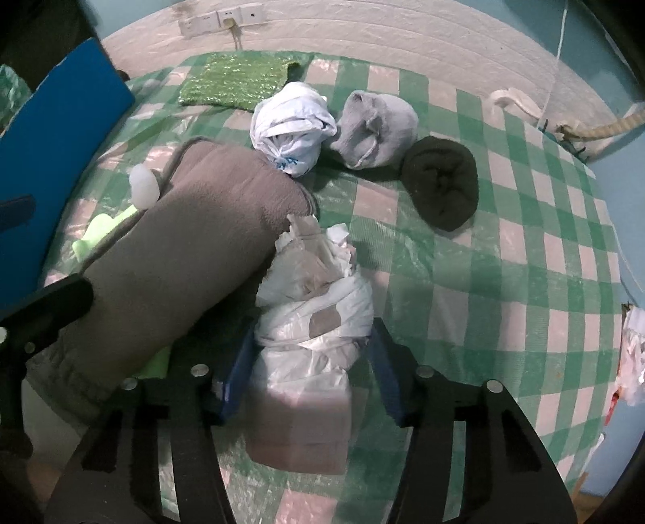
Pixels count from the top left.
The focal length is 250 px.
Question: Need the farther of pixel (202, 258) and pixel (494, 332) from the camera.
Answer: pixel (494, 332)

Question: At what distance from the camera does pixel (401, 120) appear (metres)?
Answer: 0.126 m

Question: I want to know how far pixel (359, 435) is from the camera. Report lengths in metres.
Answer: 0.110 m

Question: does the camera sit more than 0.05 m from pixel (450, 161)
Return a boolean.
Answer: true

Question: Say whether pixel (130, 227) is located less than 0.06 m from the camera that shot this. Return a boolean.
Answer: false

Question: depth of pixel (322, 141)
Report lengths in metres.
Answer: 0.138 m

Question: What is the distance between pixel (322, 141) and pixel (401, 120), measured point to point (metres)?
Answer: 0.051 m

